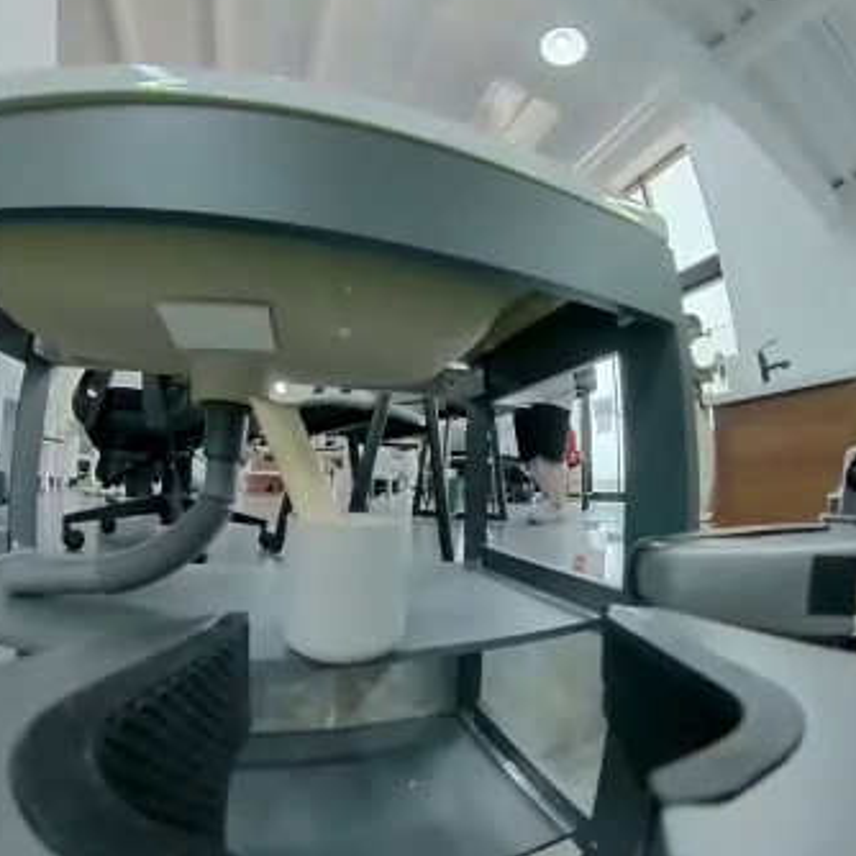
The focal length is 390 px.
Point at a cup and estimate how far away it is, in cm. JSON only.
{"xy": [344, 565], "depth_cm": 22.9}
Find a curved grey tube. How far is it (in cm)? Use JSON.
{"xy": [106, 575], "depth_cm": 26.1}
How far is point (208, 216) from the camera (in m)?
0.171
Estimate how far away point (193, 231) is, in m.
0.200
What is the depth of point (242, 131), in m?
0.176
